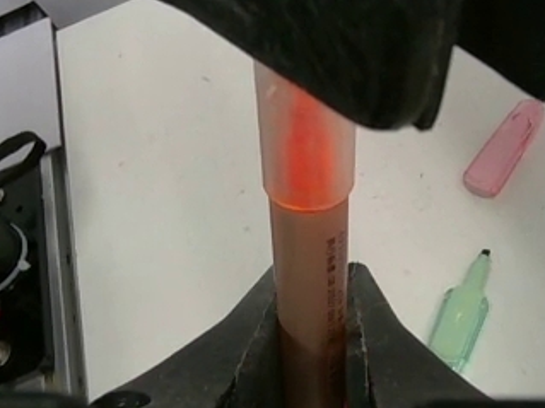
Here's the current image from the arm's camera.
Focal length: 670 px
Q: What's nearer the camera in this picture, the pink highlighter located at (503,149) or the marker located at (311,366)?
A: The marker.
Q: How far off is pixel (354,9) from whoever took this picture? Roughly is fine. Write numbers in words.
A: Five centimetres.
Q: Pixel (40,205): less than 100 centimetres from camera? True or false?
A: True.
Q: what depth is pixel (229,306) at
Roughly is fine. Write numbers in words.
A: Forty-six centimetres.
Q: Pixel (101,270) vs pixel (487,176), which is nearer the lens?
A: Pixel (487,176).
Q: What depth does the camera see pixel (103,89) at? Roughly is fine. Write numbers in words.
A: Sixty-three centimetres.
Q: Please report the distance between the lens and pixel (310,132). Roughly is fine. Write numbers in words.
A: Eight centimetres.
